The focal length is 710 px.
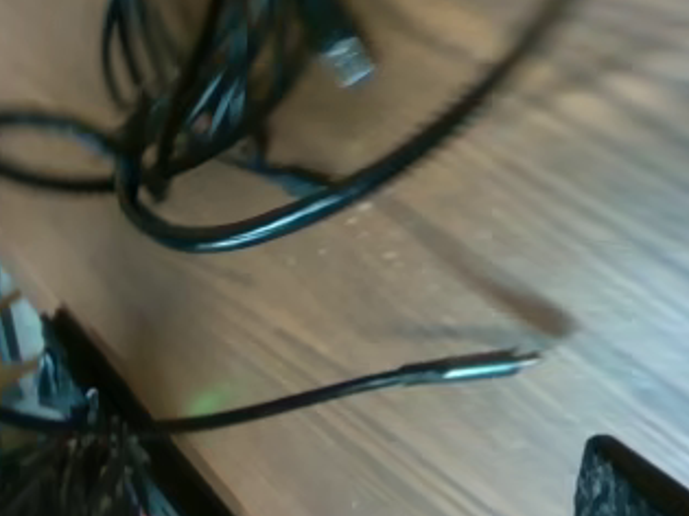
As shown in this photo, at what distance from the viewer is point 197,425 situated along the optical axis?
45.8cm

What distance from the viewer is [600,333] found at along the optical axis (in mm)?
205

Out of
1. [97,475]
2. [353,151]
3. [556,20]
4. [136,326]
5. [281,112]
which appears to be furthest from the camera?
[136,326]

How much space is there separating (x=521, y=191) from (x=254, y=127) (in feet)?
0.42

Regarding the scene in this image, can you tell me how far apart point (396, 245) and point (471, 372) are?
51 millimetres

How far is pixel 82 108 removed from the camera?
42.2 cm

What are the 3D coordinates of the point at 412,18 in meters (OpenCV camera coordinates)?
(0.021, -0.074, 0.213)

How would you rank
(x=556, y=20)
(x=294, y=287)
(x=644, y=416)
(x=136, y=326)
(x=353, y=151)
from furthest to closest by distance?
(x=136, y=326) > (x=294, y=287) > (x=353, y=151) > (x=644, y=416) > (x=556, y=20)

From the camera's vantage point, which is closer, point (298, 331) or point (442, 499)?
point (442, 499)

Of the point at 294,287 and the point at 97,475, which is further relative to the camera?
the point at 294,287

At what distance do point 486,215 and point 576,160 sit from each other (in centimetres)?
3.8

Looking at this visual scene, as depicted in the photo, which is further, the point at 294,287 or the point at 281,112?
the point at 294,287

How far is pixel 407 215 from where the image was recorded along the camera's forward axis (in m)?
0.25

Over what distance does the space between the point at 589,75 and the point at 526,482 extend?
0.14 m

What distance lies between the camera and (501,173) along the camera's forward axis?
0.21 m

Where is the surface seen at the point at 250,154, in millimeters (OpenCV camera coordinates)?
(-41, -45, 305)

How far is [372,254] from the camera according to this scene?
0.27 metres

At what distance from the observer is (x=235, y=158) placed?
31.6cm

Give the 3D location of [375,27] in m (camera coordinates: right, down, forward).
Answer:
(0.010, -0.075, 0.226)

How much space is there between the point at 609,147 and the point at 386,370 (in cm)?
14.0

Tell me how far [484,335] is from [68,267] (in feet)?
1.31

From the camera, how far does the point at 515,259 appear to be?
0.22 metres

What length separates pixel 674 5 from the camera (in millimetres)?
156
